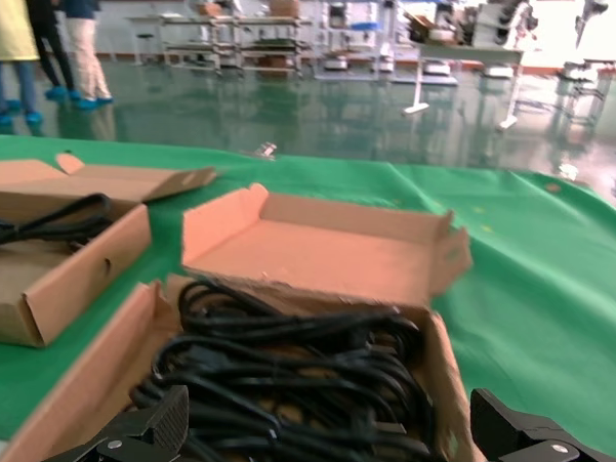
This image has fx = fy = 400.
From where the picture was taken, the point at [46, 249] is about 46 cm away.
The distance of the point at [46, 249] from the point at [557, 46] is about 522 cm.
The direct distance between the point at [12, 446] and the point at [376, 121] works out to 348 cm.
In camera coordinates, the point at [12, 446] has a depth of 21 cm.
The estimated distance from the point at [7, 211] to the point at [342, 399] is 47 cm.
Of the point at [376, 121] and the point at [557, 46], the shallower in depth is the point at [376, 121].
